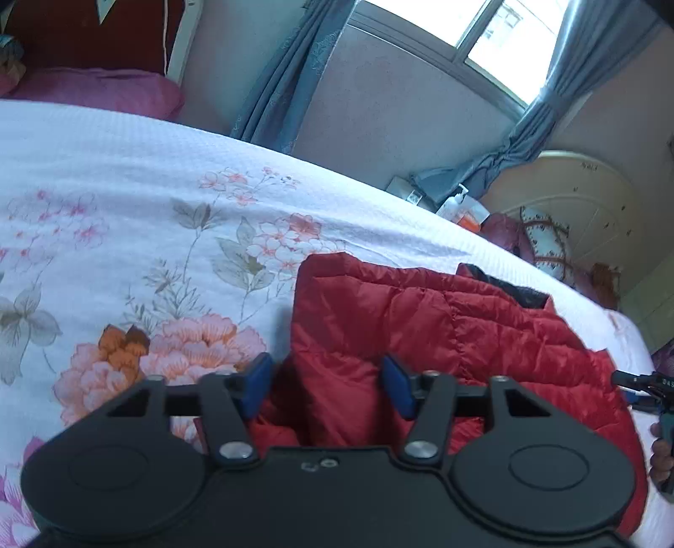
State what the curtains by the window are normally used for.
Blocking light and giving privacy

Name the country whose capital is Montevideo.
Uruguay

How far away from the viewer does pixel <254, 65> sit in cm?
approx. 89.1 cm

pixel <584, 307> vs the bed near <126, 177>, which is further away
pixel <584, 307>

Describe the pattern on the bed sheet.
Flowers with leaves and stems

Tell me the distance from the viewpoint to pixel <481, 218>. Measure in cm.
approx. 118.1 cm

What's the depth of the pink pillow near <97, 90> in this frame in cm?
approx. 70.8 cm

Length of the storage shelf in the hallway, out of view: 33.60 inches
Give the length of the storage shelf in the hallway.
The storage shelf in the hallway is 33.60 inches long.

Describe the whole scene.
A red quilted garment lies on a bed covered with a pale floral sheet, with a black gripper in the foreground. Behind the bed are blue-grey curtains beside a bright window, along with pillows and headboards. At the right edge, a hand holds another black device.

